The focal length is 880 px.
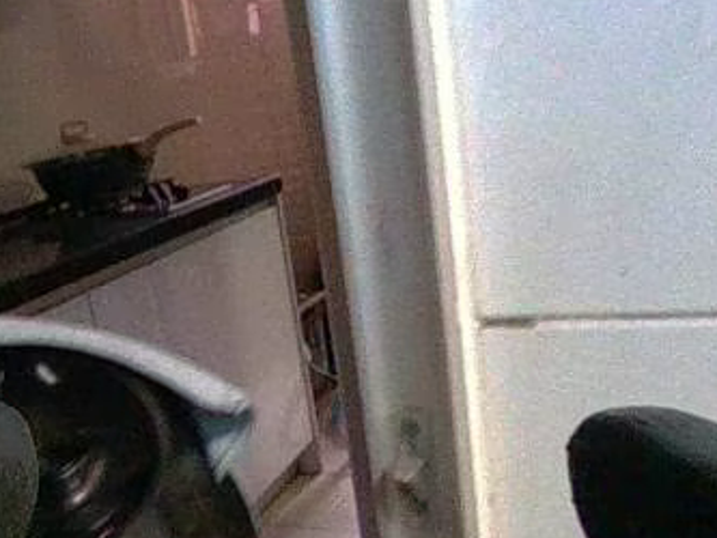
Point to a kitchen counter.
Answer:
[102, 250]

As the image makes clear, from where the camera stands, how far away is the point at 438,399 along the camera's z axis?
1.284 feet

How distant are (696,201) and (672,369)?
0.221 feet

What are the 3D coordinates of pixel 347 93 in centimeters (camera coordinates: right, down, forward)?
(-0.5, -7.0, 36.1)

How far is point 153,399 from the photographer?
34.4 centimetres

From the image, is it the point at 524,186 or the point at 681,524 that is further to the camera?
the point at 524,186

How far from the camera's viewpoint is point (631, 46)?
336 mm

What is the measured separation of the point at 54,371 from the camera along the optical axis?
1.156 feet

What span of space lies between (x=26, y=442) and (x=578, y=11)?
28.9 cm

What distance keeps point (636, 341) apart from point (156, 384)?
0.19 meters

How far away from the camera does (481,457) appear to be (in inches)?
15.60

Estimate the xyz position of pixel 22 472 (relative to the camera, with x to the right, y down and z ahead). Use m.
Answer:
(-0.039, 0.023, 0.095)

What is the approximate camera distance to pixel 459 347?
0.38 meters

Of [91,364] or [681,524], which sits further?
[91,364]

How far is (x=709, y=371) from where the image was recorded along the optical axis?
359 millimetres

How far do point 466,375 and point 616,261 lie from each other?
0.257 ft

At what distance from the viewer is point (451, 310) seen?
0.38 metres
